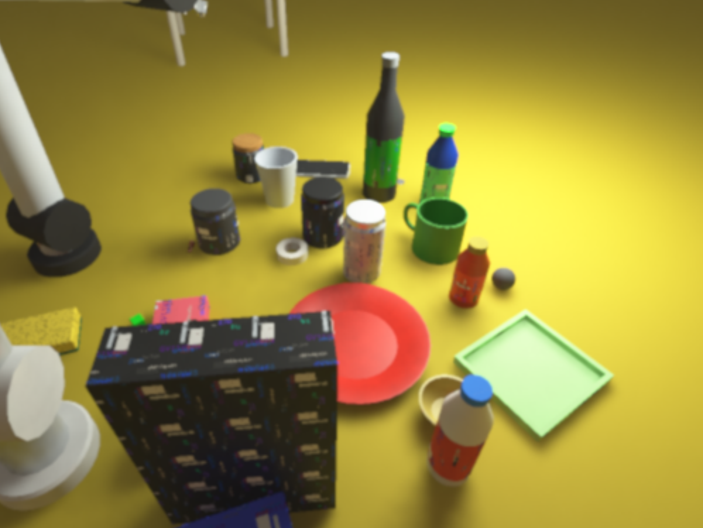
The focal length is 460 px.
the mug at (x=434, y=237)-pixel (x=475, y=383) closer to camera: pixel (x=475, y=383)
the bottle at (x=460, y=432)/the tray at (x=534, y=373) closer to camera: bottle
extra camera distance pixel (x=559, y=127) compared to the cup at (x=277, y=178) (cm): 37
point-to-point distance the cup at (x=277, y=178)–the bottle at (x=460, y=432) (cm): 61
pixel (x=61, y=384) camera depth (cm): 52
